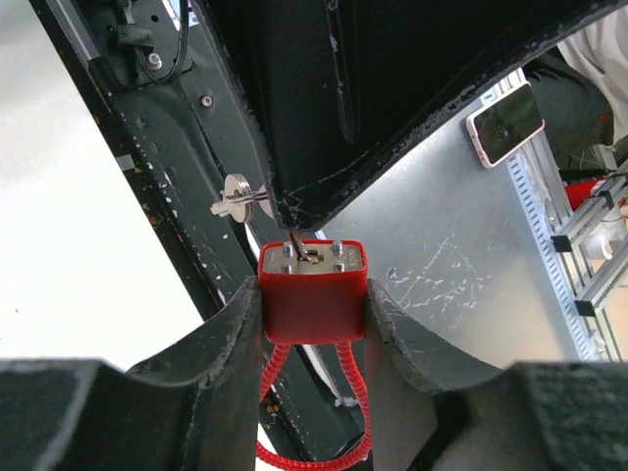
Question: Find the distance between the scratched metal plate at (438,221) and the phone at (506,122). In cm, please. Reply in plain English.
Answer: The estimated distance from the phone at (506,122) to the scratched metal plate at (438,221) is 20.5 cm.

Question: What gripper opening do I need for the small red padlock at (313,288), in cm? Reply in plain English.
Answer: The width of the small red padlock at (313,288) is 3.2 cm.

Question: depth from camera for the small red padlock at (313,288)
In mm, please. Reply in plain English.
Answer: The small red padlock at (313,288) appears at a camera distance of 126 mm.

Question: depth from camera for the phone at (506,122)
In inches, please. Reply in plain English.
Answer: The range from the camera to the phone at (506,122) is 24.3 in.

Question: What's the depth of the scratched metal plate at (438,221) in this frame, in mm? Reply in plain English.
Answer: The estimated depth of the scratched metal plate at (438,221) from the camera is 546 mm.

